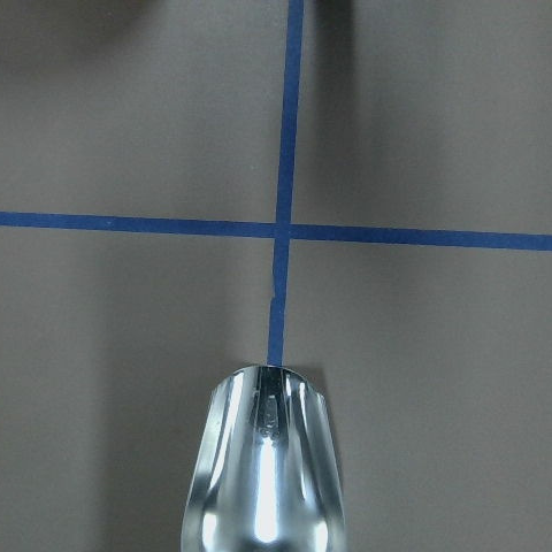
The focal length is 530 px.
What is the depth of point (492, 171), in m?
0.340
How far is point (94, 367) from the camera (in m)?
0.371
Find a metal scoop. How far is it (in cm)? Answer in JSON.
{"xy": [266, 491], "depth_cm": 32.6}
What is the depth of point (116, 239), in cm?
36.9
